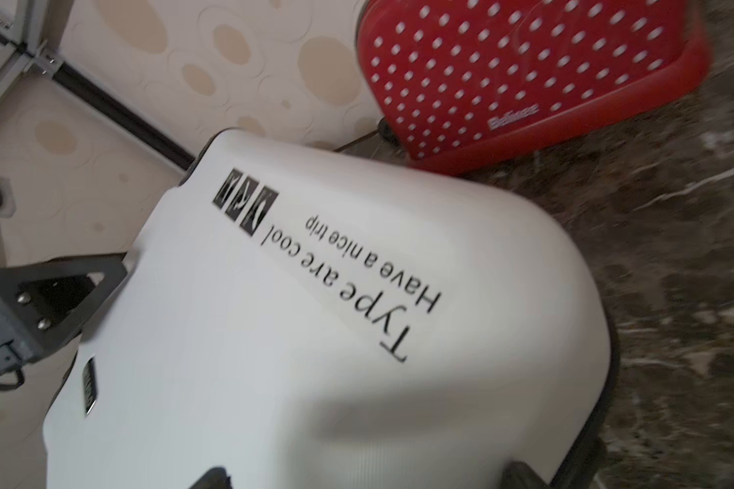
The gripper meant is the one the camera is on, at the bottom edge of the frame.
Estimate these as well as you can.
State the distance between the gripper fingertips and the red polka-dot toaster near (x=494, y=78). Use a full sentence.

The gap from the gripper tips to the red polka-dot toaster near (x=494, y=78) is around 32.3 centimeters.

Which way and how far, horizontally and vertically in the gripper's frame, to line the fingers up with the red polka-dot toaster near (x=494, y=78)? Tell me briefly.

You'd move 11.0 centimeters to the right and 11.5 centimeters up.

